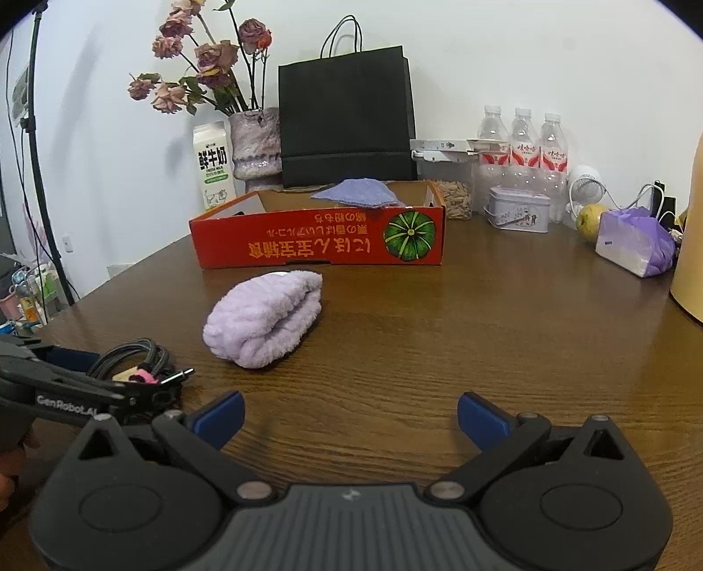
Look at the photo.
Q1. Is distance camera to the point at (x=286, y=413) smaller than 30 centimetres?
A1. Yes.

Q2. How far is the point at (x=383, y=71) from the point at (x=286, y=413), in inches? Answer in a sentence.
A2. distance from the point at (x=383, y=71) to the point at (x=286, y=413) is roughly 21 inches

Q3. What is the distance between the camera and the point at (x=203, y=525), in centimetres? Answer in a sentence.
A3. Along the camera's viewing axis, the point at (x=203, y=525) is 4 centimetres out.

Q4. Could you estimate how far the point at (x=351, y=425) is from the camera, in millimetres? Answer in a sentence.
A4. The depth of the point at (x=351, y=425) is 174 millimetres.

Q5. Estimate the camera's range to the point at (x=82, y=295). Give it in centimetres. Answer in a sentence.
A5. From the viewpoint of this photo, the point at (x=82, y=295) is 128 centimetres away.

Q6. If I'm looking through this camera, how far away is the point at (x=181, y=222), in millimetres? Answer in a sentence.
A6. The point at (x=181, y=222) is at a depth of 896 millimetres.

